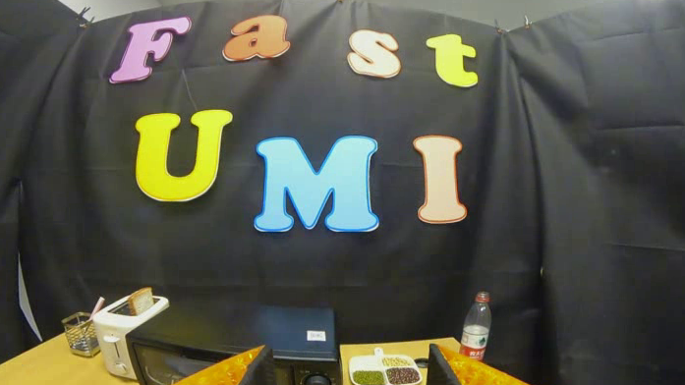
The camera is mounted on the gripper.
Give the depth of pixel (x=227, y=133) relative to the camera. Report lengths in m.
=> 0.906 m
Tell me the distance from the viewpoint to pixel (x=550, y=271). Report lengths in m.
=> 0.802 m
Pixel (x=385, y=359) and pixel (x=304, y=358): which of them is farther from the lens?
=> pixel (x=385, y=359)
